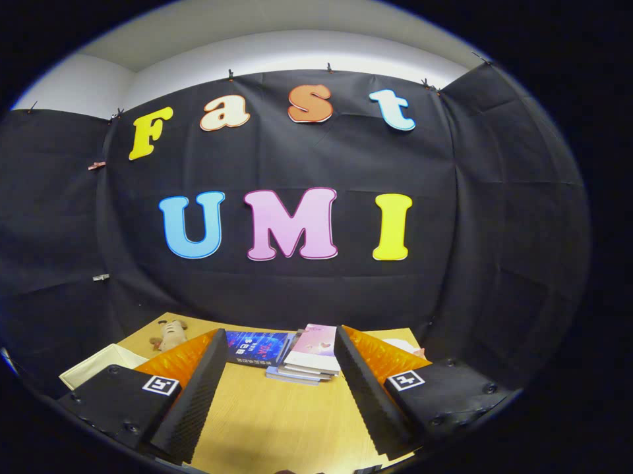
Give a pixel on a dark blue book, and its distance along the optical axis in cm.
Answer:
(257, 347), 58.6 cm

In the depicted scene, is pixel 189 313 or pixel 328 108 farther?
pixel 189 313

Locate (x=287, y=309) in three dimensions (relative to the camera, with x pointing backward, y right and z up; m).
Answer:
(-0.858, -0.114, -0.352)

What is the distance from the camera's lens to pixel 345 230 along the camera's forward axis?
0.83m

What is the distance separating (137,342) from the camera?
21.98 inches

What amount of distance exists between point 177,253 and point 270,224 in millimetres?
472

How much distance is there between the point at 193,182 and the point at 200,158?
0.12 m

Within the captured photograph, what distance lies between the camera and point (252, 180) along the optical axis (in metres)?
0.81

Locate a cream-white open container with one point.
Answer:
[95,368]

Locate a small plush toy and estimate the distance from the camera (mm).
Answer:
(171,334), 584 mm

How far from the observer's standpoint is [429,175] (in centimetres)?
81.9

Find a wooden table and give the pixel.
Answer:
(276, 421)

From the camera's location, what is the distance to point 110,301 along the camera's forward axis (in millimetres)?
754

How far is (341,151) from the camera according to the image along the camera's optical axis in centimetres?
80.7

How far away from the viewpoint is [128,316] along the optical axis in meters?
0.82

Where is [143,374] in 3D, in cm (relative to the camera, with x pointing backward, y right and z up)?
(-5.0, -7.0, -6.8)

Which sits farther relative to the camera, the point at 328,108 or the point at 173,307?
the point at 173,307

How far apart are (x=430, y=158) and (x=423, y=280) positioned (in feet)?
2.01

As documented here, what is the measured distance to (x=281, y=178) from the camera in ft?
2.65

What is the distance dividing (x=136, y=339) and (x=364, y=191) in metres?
1.19
